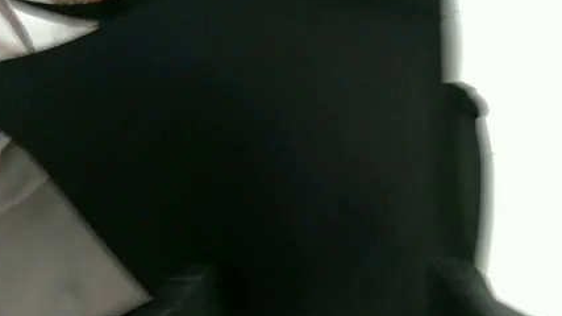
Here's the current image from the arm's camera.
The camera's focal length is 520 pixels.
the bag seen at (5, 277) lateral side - Left.
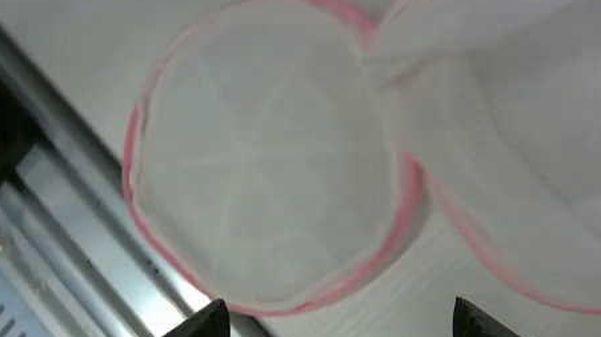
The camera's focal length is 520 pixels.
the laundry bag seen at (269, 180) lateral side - Left.
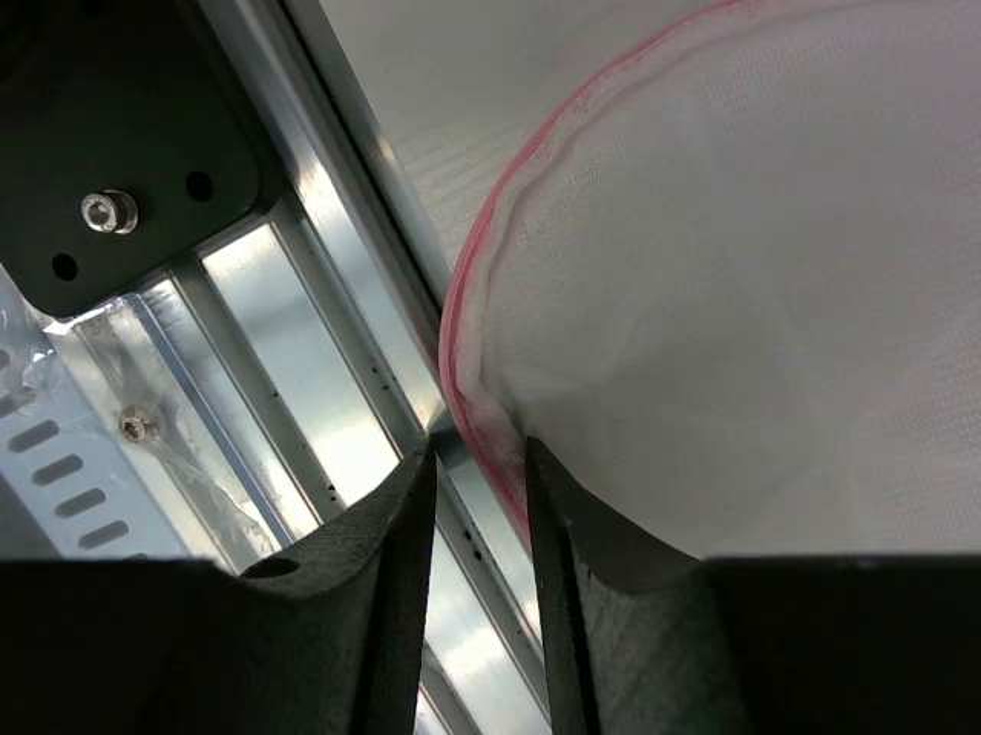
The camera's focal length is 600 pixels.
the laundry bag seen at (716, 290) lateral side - Right.
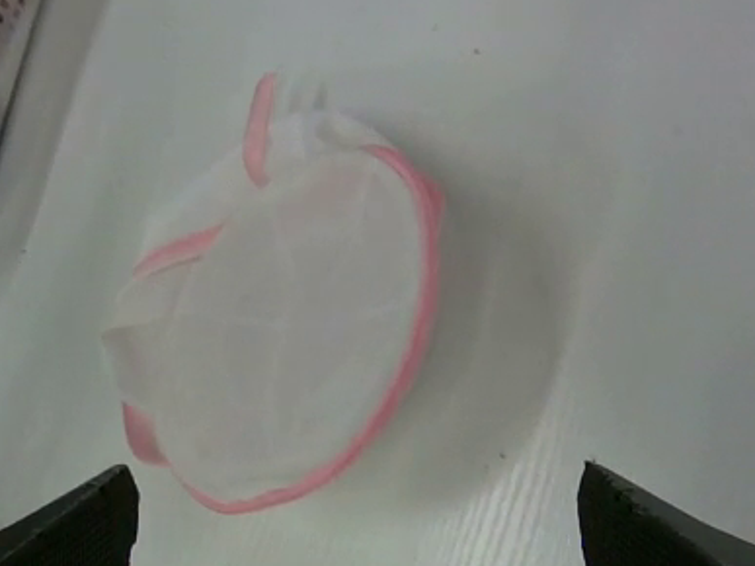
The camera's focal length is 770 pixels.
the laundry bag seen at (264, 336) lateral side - Left.
